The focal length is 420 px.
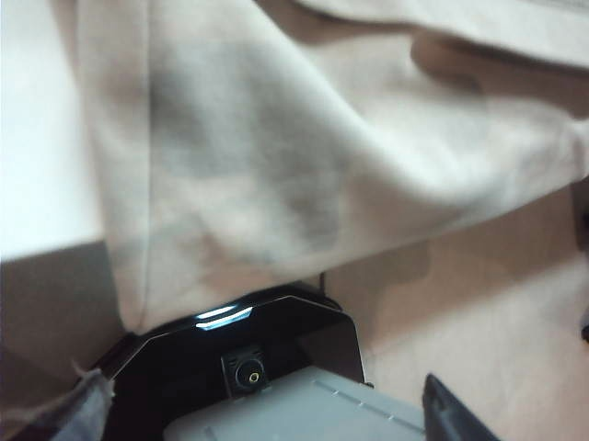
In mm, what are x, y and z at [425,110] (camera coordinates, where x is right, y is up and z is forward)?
(38, 35, 131)

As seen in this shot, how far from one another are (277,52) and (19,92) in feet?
0.188

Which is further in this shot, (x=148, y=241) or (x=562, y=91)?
(x=562, y=91)

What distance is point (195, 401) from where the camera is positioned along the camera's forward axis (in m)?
0.723

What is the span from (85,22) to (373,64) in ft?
0.225

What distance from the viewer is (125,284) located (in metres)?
0.103

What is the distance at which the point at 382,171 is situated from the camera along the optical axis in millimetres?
123

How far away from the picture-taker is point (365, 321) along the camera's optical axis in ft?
3.215

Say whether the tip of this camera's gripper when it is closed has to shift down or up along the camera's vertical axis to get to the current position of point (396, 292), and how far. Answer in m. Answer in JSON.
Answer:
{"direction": "down", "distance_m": 0.135}

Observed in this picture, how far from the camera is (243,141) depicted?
0.101 metres

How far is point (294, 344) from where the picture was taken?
0.823 meters

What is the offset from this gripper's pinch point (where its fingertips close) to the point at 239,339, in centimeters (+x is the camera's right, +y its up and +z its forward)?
(-10.5, -17.8, 67.2)

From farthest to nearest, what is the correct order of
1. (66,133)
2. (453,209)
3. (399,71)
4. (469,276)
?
(469,276)
(453,209)
(399,71)
(66,133)

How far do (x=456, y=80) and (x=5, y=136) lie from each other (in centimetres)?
12.6

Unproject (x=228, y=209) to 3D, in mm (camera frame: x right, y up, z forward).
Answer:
(-19, 3, 108)

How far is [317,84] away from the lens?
0.329ft

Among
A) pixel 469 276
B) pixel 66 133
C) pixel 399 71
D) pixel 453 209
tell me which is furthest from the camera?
pixel 469 276

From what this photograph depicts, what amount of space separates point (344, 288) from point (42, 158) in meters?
0.891

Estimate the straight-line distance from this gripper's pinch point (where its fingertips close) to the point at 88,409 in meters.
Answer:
0.035

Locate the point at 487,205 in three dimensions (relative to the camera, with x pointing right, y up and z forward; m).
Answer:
(0.071, 0.006, 0.161)

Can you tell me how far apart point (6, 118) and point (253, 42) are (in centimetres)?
5.6

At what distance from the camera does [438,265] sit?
1075mm

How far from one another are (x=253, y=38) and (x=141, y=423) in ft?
2.430

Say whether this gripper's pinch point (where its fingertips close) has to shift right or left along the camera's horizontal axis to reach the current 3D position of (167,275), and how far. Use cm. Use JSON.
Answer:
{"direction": "left", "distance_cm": 2.5}

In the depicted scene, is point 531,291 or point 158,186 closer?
point 158,186

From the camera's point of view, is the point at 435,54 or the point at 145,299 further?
the point at 435,54

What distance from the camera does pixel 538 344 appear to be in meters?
1.274
